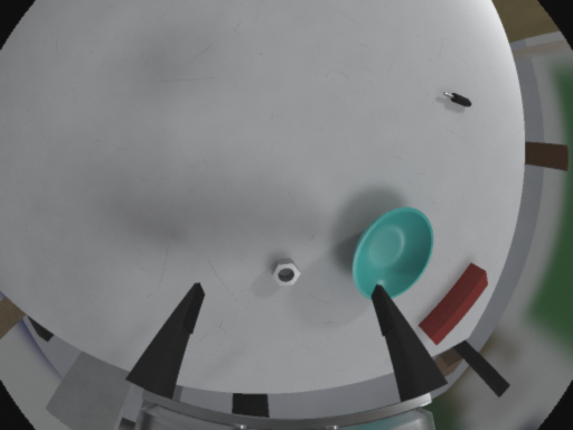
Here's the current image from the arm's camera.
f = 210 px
The nut located at (285, 278) lies at roughly 6 in from the camera.
The point at (231, 205) lies at roughly 6 in from the camera.
The block located at (454, 304) lies at roughly 7 in from the camera.
The bowl located at (393, 252) lies at roughly 7 in from the camera.
The plug located at (458, 99) lies at roughly 5 in from the camera.
